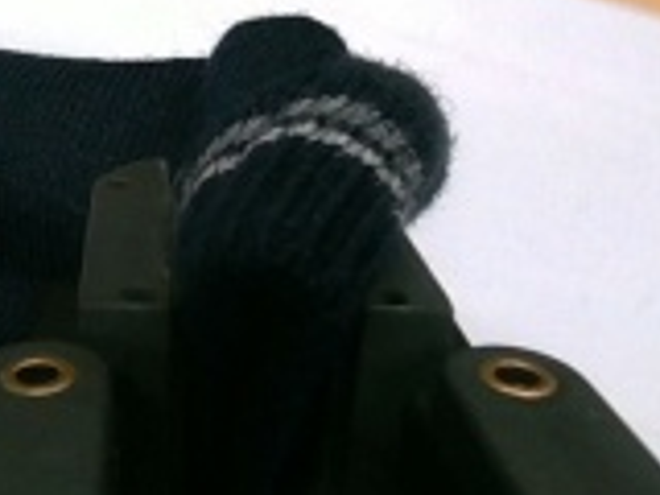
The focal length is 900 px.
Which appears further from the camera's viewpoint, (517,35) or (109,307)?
(517,35)

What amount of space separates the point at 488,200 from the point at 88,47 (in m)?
0.109

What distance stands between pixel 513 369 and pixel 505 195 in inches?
6.23

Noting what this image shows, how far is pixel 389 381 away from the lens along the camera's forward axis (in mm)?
87

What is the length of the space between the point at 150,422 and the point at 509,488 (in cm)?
3.4

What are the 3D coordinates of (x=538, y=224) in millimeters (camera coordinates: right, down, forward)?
(49, -6, 231)

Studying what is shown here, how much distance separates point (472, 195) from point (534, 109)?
4.1 centimetres

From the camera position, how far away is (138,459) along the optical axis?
8.4cm

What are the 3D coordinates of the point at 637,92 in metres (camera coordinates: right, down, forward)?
(0.084, -0.044, 0.272)

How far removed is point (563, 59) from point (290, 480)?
20.6cm

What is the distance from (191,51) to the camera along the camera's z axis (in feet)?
0.775

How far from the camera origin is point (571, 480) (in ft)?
0.219

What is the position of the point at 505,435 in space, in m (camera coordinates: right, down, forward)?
(0.013, 0.014, 0.071)

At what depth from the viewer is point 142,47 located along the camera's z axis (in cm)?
23.3

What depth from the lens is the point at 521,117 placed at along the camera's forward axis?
0.253m

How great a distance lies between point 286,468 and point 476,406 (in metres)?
0.028

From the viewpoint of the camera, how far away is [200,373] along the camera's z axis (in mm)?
92

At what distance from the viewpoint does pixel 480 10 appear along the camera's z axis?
10.97 inches

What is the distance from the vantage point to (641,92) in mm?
272
